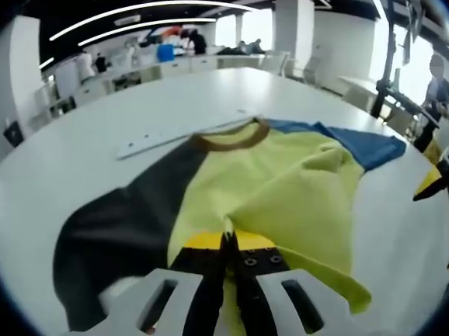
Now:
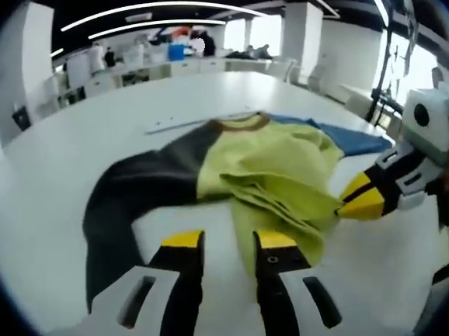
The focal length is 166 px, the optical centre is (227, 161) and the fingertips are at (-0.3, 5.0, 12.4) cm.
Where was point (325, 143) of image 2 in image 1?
[343, 158]
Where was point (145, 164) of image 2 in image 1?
[110, 210]
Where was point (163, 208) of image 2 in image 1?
[131, 277]
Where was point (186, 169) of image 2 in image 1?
[157, 220]
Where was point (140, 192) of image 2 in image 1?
[103, 255]
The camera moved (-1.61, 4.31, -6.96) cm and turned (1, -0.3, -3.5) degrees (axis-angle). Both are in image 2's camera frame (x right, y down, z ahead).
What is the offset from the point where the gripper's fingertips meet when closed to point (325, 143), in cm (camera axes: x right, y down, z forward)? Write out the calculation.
Match in image 1: (343, 158)
Lens distortion: too large to triangulate
Depth ≈ 27.6 cm
Right of the camera ≈ 19.0 cm
Down from the camera ≈ -3.4 cm
Offset = (right, down, depth) − fingertips = (19.0, -3.4, 27.6) − (-0.3, 5.0, 12.4) = (19.3, -8.4, 15.2) cm
Would closing now pinch that exact spot? no
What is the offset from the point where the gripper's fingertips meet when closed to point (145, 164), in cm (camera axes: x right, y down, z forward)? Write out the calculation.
Match in image 1: (110, 210)
Lens distortion: too large to triangulate
Depth ≈ 20.2 cm
Right of the camera ≈ -10.9 cm
Down from the camera ≈ 0.3 cm
Offset = (right, down, depth) − fingertips = (-10.9, 0.3, 20.2) − (-0.3, 5.0, 12.4) = (-10.6, -4.7, 7.8) cm
Would closing now pinch that exact spot? no
